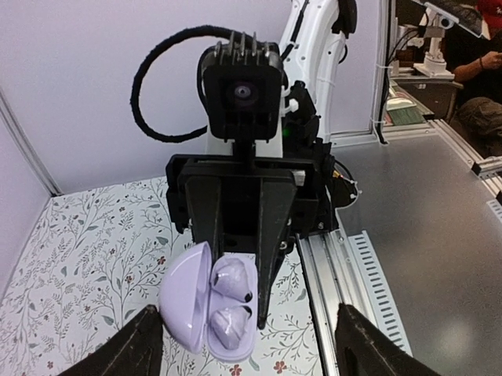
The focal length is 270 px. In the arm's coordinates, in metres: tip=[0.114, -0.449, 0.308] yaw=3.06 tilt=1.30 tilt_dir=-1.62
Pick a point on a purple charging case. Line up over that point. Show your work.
Purple charging case: pixel (189, 301)
Spot straight below the gripper: (249, 319)
Offset right in the image ≈ -0.020 m
Offset up in the image ≈ 0.003 m
Image right, in the arm's axes = (cos(yaw), sin(yaw)) = (cos(3.06), sin(3.06)) = (-0.997, 0.082)
Image up, in the arm's axes = (-sin(yaw), cos(yaw)) = (-0.082, -0.997)
Move = offset right × image right + offset up × image up = -0.020 × (-0.997, 0.082) + 0.003 × (-0.082, -0.997) = (0.020, -0.005) m
Target = tip + move = (0.114, -0.449) + (0.020, -0.005) = (0.134, -0.454) m
Distance to move = √(0.020² + (-0.005)²) = 0.021 m
Already lined up (within 0.02 m)? 0.021 ≥ 0.02, so no
